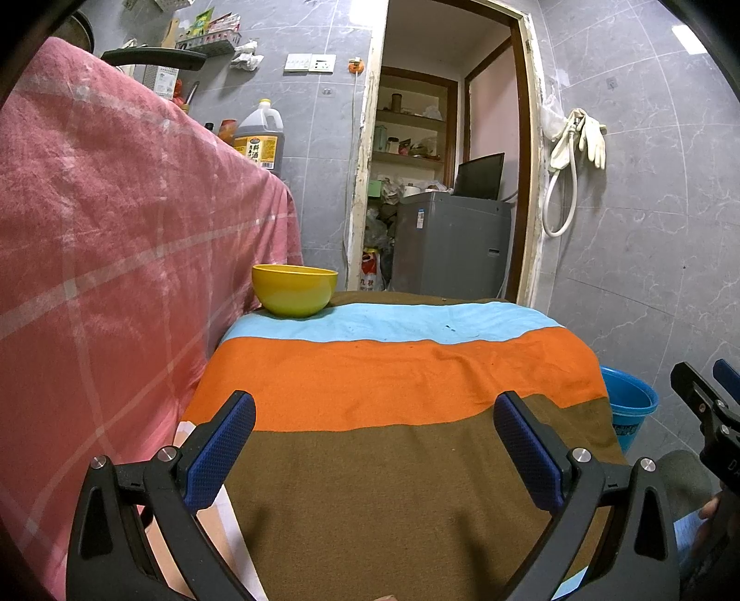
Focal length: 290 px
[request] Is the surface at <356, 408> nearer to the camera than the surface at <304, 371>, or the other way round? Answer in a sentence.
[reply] Out of the surface at <304, 371> and the surface at <356, 408>, closest to the camera is the surface at <356, 408>.
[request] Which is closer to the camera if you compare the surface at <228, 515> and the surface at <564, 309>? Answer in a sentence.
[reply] Between the surface at <228, 515> and the surface at <564, 309>, the one that comes first in depth is the surface at <228, 515>.
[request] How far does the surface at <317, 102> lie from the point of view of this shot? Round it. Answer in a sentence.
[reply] Relative to the camera, the surface at <317, 102> sits at a depth of 73 cm.
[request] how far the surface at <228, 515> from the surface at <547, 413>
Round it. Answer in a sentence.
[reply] The direct distance between the surface at <228, 515> and the surface at <547, 413> works out to 25 cm.
